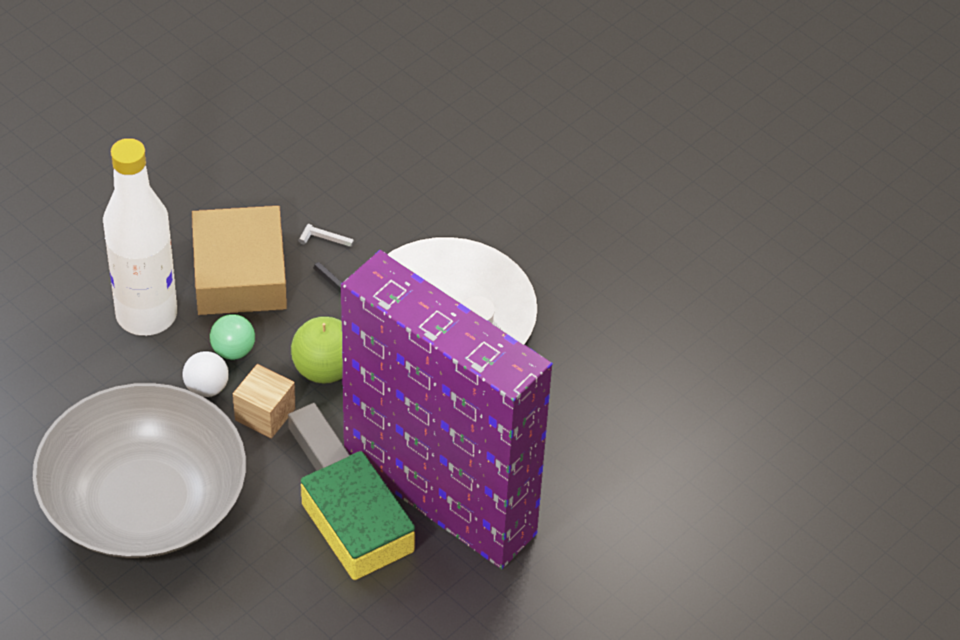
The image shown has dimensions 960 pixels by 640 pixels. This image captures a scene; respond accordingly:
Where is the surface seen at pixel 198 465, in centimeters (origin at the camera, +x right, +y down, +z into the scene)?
(-26.2, 13.5, 229.5)

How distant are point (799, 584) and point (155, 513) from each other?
0.592 m

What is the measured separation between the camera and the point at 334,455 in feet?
7.504

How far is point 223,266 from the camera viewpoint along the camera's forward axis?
2.405 meters

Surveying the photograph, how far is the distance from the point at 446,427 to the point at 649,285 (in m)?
0.391

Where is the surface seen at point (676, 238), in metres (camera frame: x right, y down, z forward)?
(0.199, -0.083, 2.501)

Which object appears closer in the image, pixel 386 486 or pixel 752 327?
pixel 386 486

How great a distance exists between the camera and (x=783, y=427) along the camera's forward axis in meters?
2.355

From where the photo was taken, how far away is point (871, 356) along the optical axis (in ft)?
7.917

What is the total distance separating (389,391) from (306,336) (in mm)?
186

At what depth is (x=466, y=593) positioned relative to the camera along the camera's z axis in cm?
222.6

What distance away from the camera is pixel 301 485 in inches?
88.83

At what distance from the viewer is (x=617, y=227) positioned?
2.508 metres

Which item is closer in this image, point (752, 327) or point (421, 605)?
point (421, 605)

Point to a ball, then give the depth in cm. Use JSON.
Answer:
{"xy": [232, 337], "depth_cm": 235.4}

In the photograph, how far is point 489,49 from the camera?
2.662 meters

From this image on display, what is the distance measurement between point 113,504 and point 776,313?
0.677m
